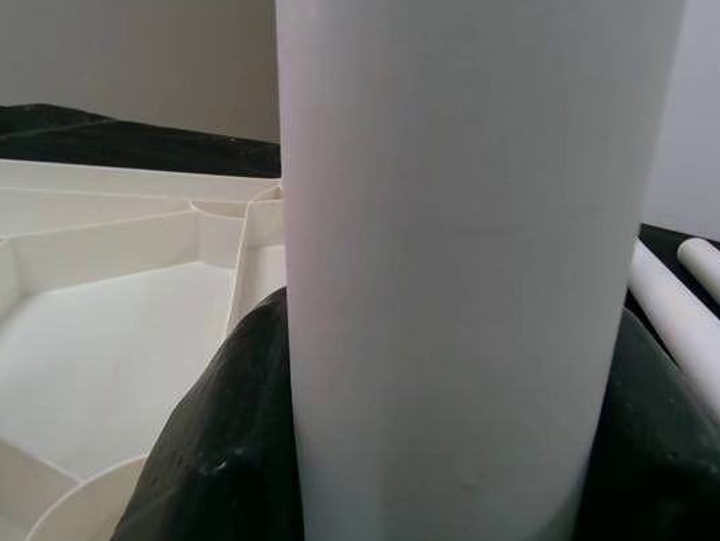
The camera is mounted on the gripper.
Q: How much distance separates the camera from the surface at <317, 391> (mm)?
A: 59 mm.
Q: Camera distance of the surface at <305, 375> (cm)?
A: 6 cm.
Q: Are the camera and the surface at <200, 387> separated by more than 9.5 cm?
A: No.
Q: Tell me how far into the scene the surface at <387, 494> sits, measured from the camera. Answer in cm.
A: 6 cm.
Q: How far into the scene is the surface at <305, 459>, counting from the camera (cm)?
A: 6 cm.
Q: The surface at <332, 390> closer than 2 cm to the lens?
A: No.
